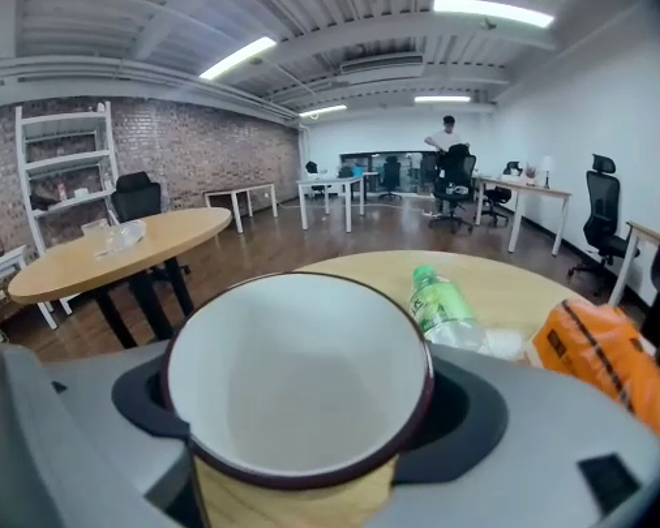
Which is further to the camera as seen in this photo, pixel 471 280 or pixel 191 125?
pixel 191 125

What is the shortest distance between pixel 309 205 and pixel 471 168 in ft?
11.624

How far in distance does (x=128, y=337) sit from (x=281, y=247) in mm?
1837

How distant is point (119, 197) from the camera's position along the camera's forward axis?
1.153 m

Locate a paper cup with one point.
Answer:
[296, 368]

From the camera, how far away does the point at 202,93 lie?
2.255 metres

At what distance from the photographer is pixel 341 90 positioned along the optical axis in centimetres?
349.1

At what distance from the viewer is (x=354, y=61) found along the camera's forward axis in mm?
2327

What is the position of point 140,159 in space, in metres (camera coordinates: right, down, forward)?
(-2.621, -1.410, 1.745)

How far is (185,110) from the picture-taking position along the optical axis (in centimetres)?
214.8

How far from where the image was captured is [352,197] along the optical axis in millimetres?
5291

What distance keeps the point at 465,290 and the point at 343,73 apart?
3.976 metres

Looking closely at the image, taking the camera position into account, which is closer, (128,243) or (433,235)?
(128,243)

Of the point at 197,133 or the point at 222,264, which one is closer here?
the point at 222,264

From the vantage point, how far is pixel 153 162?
1.939m

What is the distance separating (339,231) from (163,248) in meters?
2.538

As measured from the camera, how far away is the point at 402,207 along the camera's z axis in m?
4.071

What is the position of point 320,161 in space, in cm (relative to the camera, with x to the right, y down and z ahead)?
(-23.4, -308.4, 542.6)
